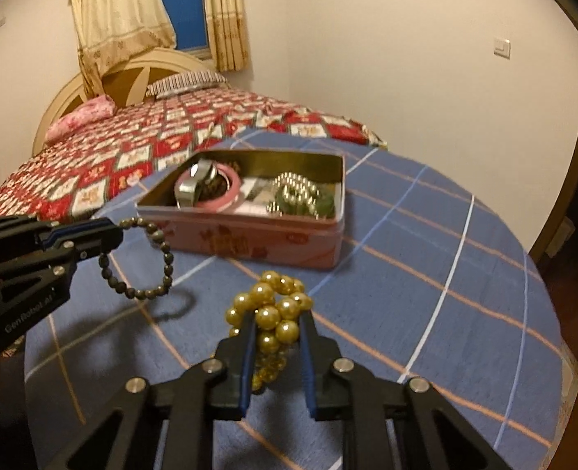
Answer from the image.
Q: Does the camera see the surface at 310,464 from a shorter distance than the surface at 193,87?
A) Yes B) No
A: A
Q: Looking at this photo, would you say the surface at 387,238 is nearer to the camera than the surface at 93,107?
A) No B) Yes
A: B
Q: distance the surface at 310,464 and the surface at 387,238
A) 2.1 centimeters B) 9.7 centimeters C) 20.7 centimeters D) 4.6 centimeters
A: C
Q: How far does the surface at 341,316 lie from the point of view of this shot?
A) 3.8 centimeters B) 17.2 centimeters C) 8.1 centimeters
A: B
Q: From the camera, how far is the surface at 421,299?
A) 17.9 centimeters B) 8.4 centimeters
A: A
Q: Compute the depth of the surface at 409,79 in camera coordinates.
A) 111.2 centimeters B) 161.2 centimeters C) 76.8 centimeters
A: A
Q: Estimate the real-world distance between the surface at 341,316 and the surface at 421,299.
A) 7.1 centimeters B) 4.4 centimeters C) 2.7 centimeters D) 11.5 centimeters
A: A
